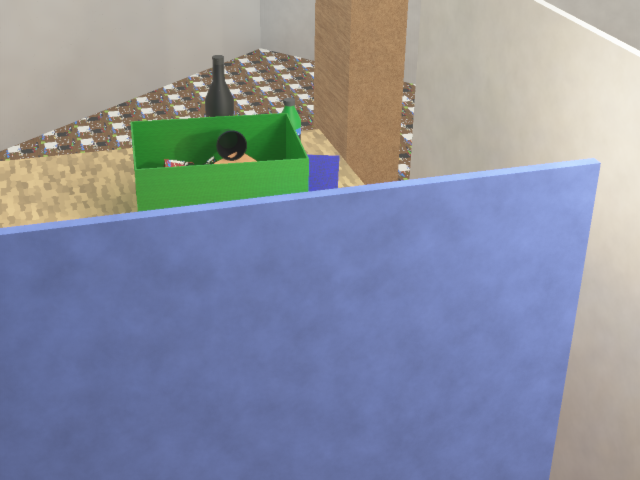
Query: Let me know the depth of the cup at column 231, row 144. [metres] A rough figure will do. Number only.
Result: 2.5
Query: From where this photo was taken, how far away is pixel column 269, row 127? [metres] A rough figure will do. Number only.
Result: 2.6
Query: Let me know the depth of pixel column 268, row 159. [metres] A rough figure will do. Number only.
Result: 2.6
Query: Depth check: which is nearer the camera, pixel column 271, row 47 or pixel column 503, row 429?
Result: pixel column 503, row 429
Query: Give the 3D distance separating the cup at column 231, row 144 and pixel column 251, row 366. [metres] A rough figure will do. Number only.
Result: 1.1
Query: Pixel column 518, row 32 and pixel column 503, row 429: distance? [metres] A rough figure will do. Number only.
Result: 1.0
